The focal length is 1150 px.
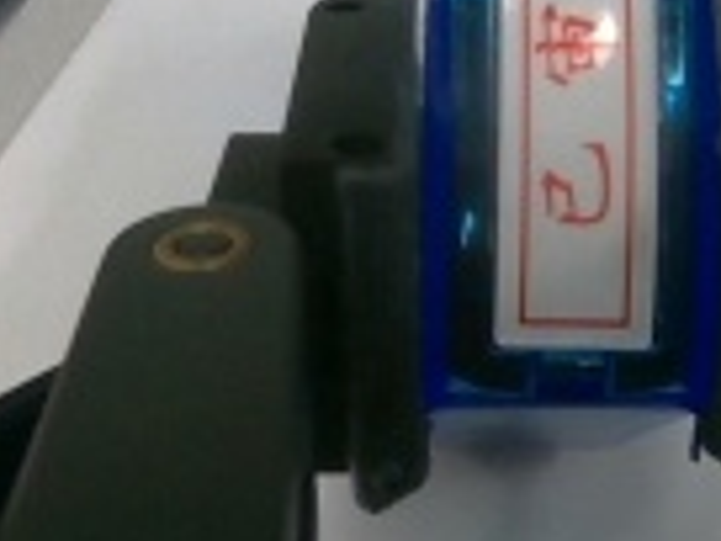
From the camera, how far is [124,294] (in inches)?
2.80

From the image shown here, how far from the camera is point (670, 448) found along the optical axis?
0.12 metres

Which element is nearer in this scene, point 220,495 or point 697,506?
point 220,495

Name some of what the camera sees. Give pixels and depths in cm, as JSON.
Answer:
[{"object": "blue stamp", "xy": [564, 87], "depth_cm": 7.4}]

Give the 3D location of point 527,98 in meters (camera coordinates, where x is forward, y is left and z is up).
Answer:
(0.075, -0.011, 0.011)

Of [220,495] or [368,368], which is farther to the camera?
[368,368]

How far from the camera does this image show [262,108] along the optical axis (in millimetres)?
130

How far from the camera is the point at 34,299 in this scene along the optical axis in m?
0.13

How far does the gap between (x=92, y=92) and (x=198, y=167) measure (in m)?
0.01

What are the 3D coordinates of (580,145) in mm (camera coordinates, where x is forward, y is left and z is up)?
(75, -15, 8)

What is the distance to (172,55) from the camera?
0.430 ft

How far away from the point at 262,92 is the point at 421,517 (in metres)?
0.05

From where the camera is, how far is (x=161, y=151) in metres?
0.13

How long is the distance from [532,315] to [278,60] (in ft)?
0.20

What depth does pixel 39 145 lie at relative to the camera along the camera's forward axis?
12.9 centimetres

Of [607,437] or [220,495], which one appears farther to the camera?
[607,437]

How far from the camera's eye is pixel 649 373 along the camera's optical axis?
3.24 inches
